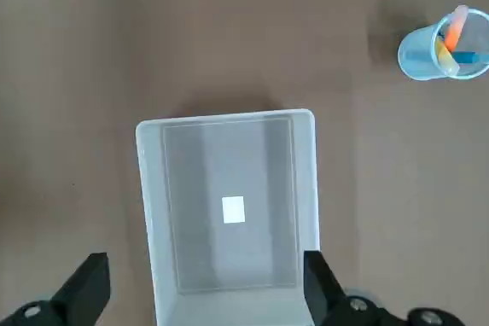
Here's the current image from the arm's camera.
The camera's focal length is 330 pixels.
The small white label lies ahead of the gripper tips, along the gripper axis, by 38 cm.
To bring the tool in line with the small white label, nudge it right.
